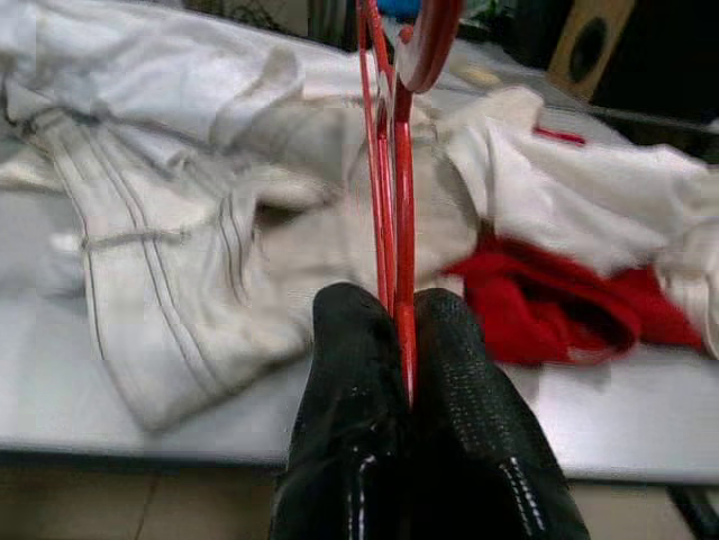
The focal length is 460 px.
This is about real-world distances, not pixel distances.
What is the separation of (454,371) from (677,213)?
0.865 feet

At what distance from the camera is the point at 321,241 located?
24.6 centimetres

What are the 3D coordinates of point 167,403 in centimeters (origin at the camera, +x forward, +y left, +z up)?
(16.1, 6.8, -4.8)

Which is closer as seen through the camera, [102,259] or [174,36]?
[102,259]

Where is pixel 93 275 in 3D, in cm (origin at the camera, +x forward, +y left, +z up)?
(20.6, 12.1, -0.4)

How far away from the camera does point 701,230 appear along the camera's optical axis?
261 millimetres

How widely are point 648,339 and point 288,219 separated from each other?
0.223 metres

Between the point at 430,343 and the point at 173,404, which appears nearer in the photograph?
the point at 430,343

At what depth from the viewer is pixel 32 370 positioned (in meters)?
0.189

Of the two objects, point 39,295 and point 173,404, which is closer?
point 173,404

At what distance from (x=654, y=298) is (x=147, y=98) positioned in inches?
13.49

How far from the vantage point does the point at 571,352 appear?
23.9cm

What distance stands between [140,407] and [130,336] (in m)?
0.032

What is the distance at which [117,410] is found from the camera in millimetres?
182

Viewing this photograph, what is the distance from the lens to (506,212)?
0.272 metres

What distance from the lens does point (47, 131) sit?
31.9 centimetres

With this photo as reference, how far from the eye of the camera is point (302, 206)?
0.825ft

